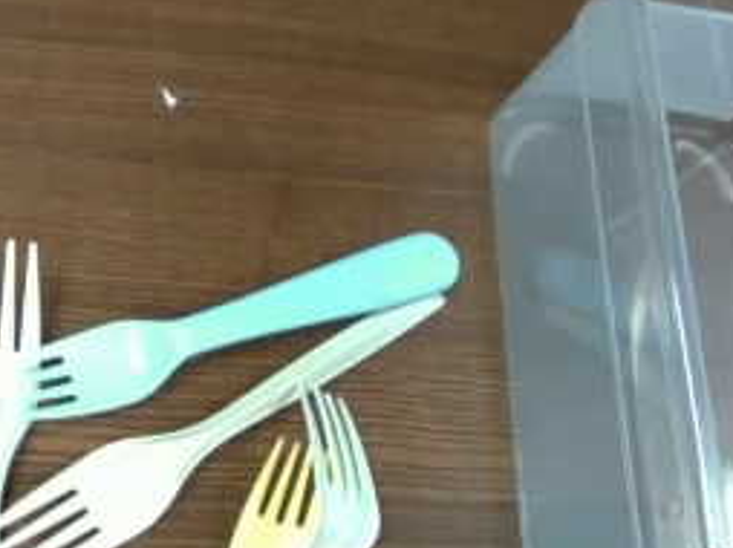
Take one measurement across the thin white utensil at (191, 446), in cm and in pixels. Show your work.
Actual size ≈ 15.3 cm
Edge pixels: (30, 543), (441, 297)
Size in the image = √((441 - 30)² + (543 - 297)²) = 479 px
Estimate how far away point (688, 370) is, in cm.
22.5
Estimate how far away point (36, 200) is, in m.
0.30
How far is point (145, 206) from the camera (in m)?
0.31
